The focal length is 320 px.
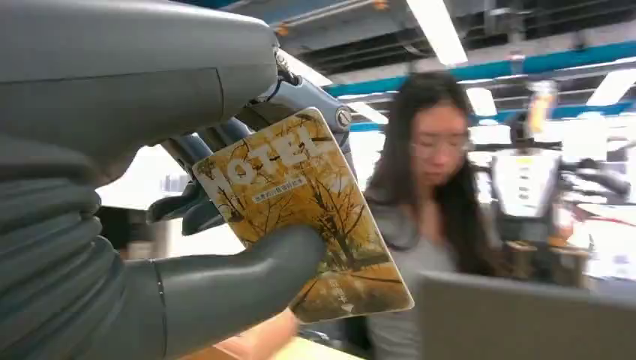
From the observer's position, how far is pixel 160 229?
76.9 cm

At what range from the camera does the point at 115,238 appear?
708 mm
